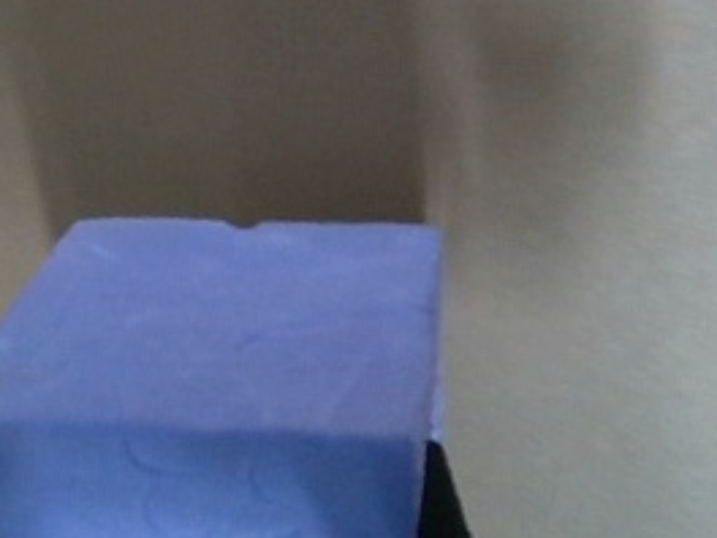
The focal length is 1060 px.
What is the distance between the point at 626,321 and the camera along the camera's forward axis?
0.183 m

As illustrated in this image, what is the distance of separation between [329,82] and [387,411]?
69 millimetres

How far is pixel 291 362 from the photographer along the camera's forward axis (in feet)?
0.433

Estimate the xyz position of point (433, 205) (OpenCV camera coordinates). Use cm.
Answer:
(1.3, -1.1, 18.1)

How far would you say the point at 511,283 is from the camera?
18.4 centimetres

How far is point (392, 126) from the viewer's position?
0.176 metres

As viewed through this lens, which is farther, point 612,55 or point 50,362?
point 612,55

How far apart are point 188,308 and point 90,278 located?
1.6cm

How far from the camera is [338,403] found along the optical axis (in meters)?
0.125

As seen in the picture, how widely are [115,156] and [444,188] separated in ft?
0.194

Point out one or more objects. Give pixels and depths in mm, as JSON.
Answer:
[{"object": "purple block", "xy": [210, 482], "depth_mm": 124}]

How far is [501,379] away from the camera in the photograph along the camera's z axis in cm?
19.2

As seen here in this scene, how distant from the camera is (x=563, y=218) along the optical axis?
0.177 metres

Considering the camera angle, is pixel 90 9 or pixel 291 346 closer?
pixel 291 346

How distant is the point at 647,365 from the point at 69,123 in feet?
0.360

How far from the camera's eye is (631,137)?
169 millimetres

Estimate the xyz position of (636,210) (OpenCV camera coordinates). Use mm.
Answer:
(45, -10, 175)

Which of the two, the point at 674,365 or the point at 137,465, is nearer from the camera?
the point at 137,465
